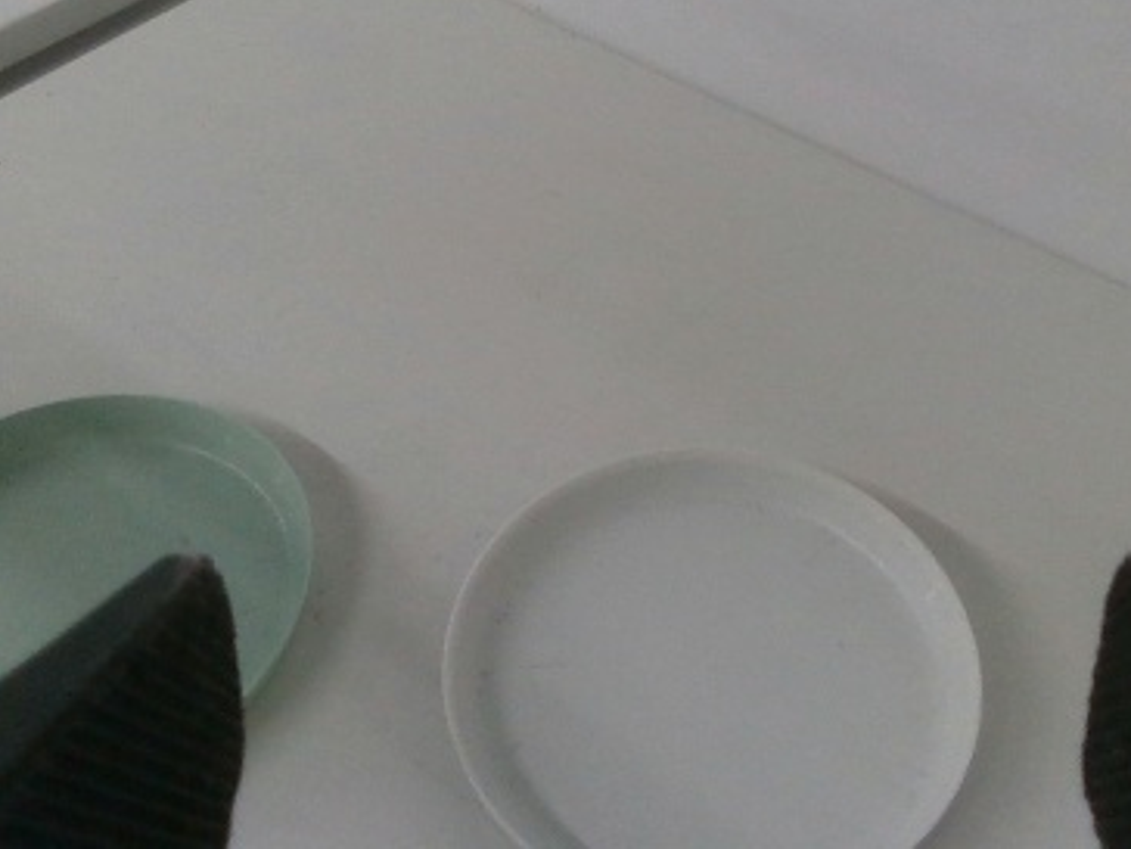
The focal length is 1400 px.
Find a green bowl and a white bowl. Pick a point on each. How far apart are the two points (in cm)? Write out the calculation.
Green bowl: pixel (51, 570), depth ≈ 55.6 cm
White bowl: pixel (709, 660), depth ≈ 52.1 cm
Gap in the image plane ≈ 25.8 cm
Depth gap = 55.6 - 52.1 = 3.5 cm
Straight-line distance = sqrt(gap in the image plane^2 + depth gap^2) = sqrt(25.8^2 + 3.5^2) = 26.0 cm
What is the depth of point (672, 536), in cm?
55.9
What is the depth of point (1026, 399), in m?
0.607
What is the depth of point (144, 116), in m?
0.758
